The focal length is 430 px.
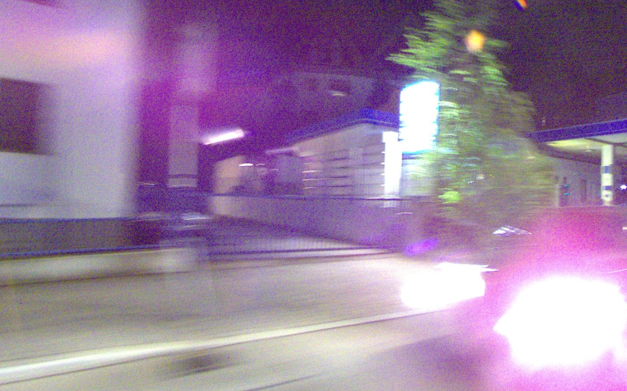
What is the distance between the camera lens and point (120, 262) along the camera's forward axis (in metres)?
7.78

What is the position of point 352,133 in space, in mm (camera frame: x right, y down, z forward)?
(1977, -2996, 21732)

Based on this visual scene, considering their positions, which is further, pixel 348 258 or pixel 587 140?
pixel 587 140

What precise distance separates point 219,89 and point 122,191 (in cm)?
2830

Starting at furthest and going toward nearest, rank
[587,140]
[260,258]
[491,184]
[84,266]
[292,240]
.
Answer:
[587,140] > [292,240] > [491,184] > [260,258] > [84,266]

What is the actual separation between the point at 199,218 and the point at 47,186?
3126mm

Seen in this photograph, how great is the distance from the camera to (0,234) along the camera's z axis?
9106 millimetres

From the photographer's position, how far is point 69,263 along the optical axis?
24.4 feet

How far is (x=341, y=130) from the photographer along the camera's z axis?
22.6m

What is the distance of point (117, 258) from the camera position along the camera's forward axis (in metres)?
7.72

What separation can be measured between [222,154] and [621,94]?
1737 inches

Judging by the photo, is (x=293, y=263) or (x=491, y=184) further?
(x=491, y=184)

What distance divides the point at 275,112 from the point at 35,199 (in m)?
23.2

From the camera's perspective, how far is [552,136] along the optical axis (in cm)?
2856

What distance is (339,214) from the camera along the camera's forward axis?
1400cm

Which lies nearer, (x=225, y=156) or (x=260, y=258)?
(x=260, y=258)

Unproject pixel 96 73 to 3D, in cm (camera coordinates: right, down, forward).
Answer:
(-477, -259, 990)

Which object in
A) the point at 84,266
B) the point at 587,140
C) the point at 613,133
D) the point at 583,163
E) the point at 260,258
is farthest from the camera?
the point at 583,163

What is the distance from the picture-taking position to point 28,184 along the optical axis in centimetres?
931

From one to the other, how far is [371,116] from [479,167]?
10.7m

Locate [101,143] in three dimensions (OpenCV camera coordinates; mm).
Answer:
(-4659, -1112, 9912)

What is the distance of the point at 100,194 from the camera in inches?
391

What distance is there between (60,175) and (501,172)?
9.79 m
